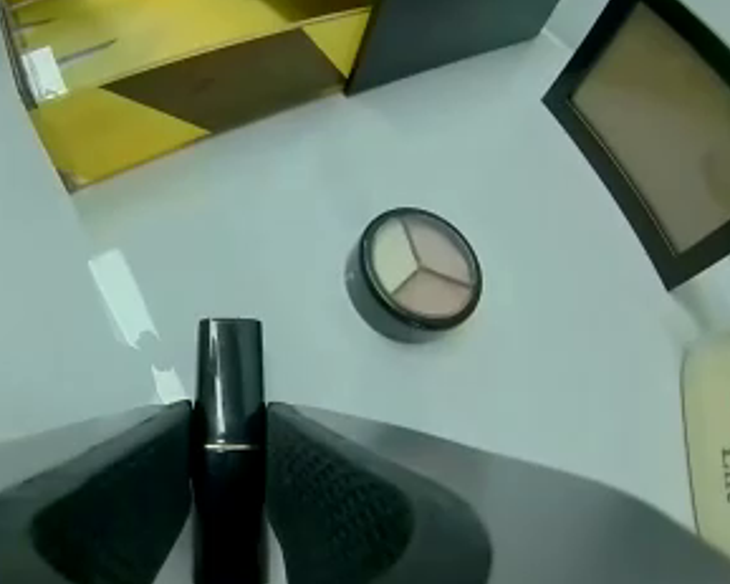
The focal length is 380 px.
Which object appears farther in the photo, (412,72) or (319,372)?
(412,72)

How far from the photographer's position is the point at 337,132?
182mm

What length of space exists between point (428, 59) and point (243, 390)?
0.22m

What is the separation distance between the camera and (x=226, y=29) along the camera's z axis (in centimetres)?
18.2

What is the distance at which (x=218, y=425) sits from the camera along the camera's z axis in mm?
111

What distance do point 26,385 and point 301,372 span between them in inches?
3.73

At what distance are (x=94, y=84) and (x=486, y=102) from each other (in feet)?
0.76

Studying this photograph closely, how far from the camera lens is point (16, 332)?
0.317ft

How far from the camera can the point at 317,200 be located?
161mm

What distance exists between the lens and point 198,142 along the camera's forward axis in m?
0.15

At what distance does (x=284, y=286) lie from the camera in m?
0.14

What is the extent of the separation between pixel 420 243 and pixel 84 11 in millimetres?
246

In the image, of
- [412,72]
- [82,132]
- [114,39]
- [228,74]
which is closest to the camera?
[82,132]

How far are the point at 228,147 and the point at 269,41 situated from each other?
5.1cm

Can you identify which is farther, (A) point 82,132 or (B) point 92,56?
(B) point 92,56

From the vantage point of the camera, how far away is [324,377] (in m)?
0.13

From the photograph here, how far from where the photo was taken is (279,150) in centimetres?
16.5

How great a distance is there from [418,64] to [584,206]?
0.428ft

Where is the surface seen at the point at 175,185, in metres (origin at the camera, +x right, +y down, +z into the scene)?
(-0.077, -0.043, 0.140)

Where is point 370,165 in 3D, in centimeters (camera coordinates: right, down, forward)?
(0.4, -6.0, 18.0)

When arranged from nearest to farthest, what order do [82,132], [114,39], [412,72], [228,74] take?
[82,132] → [228,74] → [114,39] → [412,72]

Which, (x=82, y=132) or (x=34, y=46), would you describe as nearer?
(x=82, y=132)

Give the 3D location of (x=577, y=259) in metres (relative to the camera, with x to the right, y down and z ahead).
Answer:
(0.113, -0.014, 0.205)
